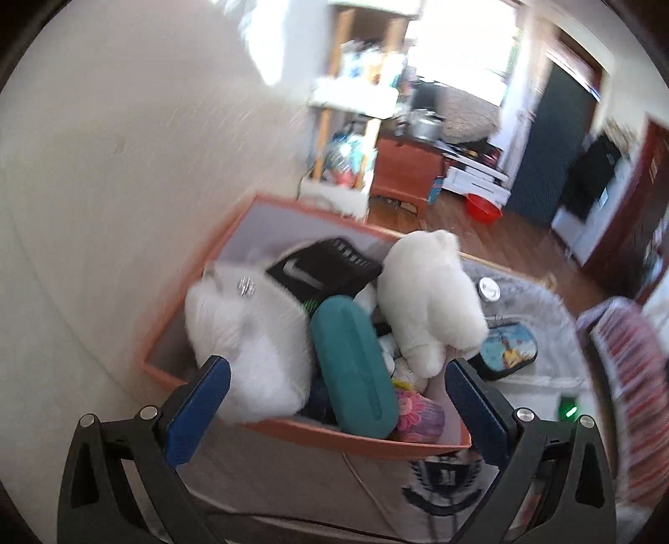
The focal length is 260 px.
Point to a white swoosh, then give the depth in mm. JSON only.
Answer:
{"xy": [305, 275], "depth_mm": 360}

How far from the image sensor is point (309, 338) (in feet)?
1.003

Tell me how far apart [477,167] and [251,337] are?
2807 mm

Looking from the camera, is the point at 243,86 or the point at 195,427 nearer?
the point at 195,427

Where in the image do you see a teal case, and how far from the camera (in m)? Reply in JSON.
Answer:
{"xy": [351, 364], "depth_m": 0.274}

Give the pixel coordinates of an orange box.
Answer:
(334, 441)

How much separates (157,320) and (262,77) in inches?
15.18

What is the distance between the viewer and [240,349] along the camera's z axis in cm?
17.6

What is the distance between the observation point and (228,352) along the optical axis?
0.538ft

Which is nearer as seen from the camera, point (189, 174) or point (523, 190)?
point (189, 174)

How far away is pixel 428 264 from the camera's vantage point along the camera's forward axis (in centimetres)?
34.1

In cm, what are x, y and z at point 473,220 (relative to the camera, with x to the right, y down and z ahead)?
(131.6, -57.5, 209.4)

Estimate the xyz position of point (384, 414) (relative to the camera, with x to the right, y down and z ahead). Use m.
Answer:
(0.057, 0.143, 0.252)

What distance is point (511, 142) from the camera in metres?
2.157

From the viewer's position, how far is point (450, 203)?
222.3 centimetres

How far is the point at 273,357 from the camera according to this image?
21.4 centimetres

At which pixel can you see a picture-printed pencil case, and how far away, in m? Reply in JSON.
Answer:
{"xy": [509, 347], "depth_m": 0.464}

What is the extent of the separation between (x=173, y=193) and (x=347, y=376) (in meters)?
0.274

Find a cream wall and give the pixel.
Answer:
(125, 147)

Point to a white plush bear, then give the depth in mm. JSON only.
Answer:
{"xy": [427, 300], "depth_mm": 325}

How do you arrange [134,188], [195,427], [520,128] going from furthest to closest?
[520,128] > [134,188] > [195,427]

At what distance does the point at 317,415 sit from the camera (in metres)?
0.274

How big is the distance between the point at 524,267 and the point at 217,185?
226.1 cm
